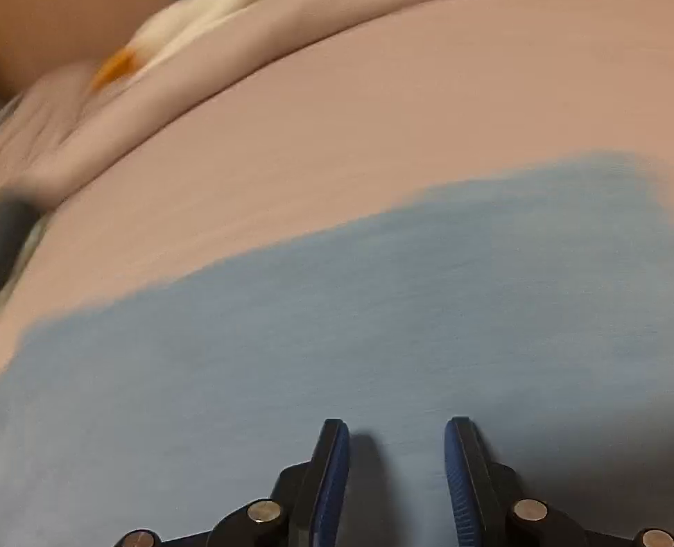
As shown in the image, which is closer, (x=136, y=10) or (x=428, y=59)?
(x=428, y=59)

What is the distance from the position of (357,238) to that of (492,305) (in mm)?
65

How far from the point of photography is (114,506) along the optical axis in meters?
0.150

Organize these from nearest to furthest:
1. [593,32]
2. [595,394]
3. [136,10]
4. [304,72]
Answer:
[595,394]
[593,32]
[304,72]
[136,10]

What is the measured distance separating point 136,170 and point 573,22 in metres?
0.427

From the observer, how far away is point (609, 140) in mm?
136

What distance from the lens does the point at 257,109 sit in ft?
1.093

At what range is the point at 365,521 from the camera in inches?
4.10

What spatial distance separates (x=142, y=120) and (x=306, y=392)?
1.594 ft

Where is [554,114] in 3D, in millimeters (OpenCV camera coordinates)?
(92, -72, 159)

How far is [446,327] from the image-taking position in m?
0.127

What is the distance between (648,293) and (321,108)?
230 mm

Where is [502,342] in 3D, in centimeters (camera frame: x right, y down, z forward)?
(4.8, 2.0, 11.5)

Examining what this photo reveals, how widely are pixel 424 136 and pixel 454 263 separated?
0.080 meters

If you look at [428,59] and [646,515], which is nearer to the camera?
[646,515]

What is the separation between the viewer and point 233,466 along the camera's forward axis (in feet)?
0.441

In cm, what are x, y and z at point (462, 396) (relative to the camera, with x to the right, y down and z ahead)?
(3.5, 3.4, 11.2)

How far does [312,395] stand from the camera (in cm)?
13.7

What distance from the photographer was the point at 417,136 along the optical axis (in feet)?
0.635

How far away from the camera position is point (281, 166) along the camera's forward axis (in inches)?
9.53

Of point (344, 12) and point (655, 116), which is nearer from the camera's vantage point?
point (655, 116)

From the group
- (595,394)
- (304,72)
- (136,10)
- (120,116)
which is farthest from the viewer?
(136,10)

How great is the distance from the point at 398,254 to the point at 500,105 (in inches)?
3.73
